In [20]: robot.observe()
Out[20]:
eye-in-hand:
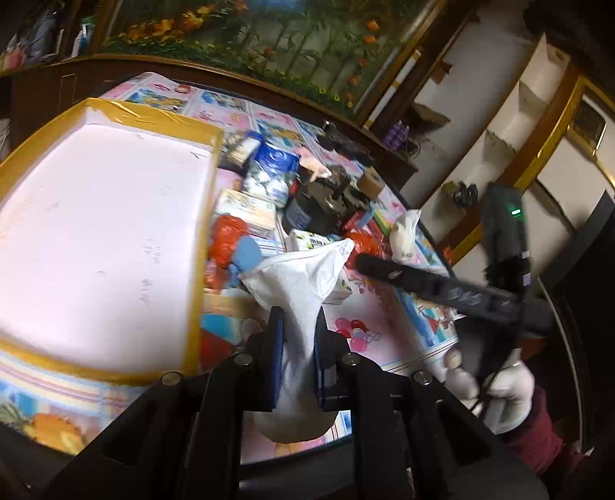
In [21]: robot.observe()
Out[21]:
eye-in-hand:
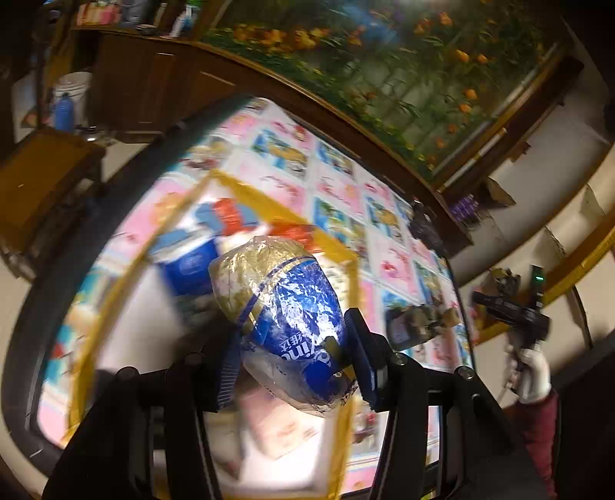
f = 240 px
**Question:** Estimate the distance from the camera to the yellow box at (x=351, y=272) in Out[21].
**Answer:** 31.8 centimetres, roughly.

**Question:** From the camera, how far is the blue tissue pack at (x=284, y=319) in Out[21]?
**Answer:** It's roughly 9.2 centimetres from the lens.

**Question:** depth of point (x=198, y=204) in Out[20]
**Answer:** Its depth is about 23.0 centimetres.

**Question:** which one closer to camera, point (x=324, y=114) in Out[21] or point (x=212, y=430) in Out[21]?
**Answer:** That's point (x=212, y=430) in Out[21].

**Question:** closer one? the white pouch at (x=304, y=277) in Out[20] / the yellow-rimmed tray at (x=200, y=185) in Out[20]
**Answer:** Closer: the white pouch

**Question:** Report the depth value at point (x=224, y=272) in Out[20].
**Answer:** It's roughly 18.7 centimetres from the lens.

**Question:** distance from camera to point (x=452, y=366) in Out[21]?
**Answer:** Around 40.2 centimetres.

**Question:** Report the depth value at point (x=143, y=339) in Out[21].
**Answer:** Roughly 16.3 centimetres.

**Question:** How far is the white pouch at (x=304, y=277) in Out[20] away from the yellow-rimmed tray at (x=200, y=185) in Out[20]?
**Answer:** Straight line: 19.7 centimetres.

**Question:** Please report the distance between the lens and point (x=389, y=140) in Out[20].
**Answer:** 146.4 centimetres or so.

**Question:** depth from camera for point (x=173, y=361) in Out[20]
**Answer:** That's 12.7 centimetres.

